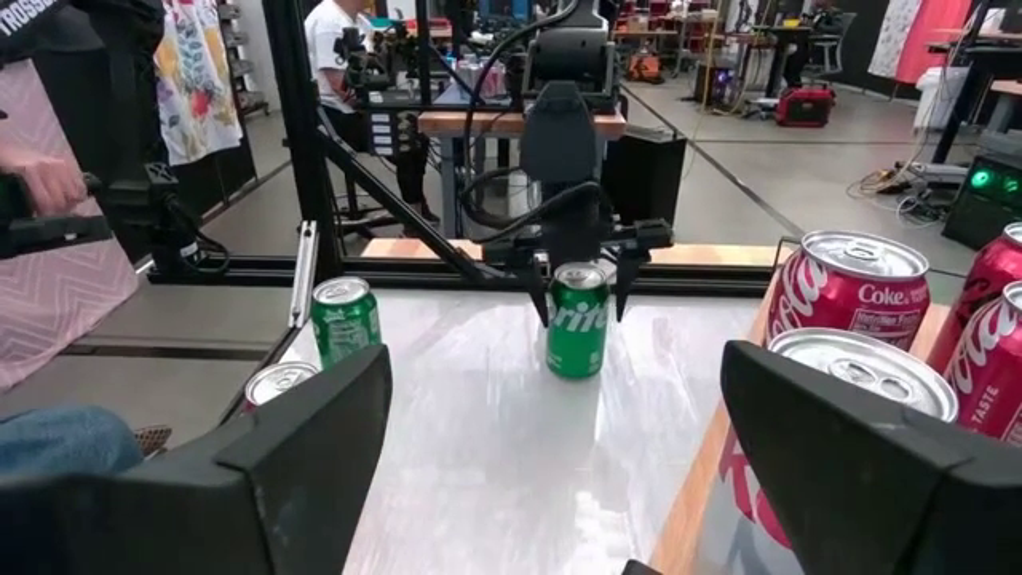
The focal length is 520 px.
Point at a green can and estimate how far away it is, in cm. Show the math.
Pixel: (580, 289)
Endpoints: (552, 318), (606, 322)
Span in pixels = √((606 - 552)² + (322 - 318)²) = 54 px
Actual span ≈ 5.9 cm
Distance from the camera = focal length × actual span / span in pixels = 520 × 5.9 / 54 = 56.8 cm
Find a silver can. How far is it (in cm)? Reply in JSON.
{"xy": [847, 353], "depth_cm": 18.2}
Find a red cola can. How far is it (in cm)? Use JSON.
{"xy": [984, 368], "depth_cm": 22.1}
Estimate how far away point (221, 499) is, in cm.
5.5
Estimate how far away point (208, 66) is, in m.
3.514
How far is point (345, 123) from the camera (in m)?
2.493
